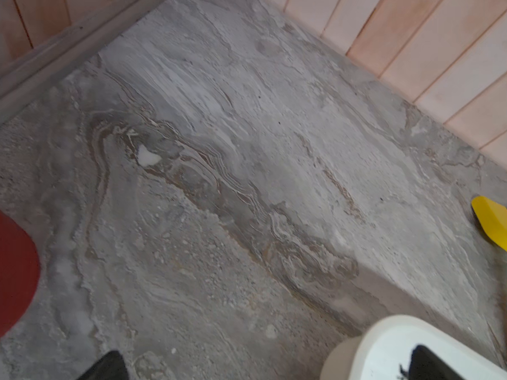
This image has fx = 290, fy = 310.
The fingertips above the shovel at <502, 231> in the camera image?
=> No.
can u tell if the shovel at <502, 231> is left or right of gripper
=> Right.
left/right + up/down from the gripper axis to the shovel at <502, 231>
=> 0.280 meters to the right, 0.097 meters down.
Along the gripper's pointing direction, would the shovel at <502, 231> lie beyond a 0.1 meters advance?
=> Yes
